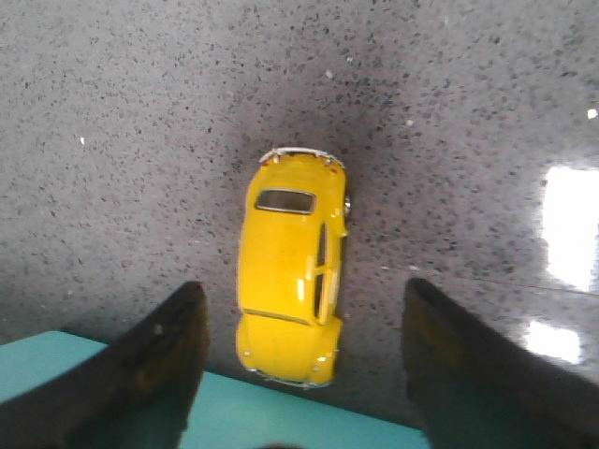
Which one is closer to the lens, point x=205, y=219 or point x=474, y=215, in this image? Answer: Point x=474, y=215
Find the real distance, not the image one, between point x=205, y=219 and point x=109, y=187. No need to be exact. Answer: Around 6 centimetres
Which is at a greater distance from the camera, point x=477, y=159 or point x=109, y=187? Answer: Point x=109, y=187
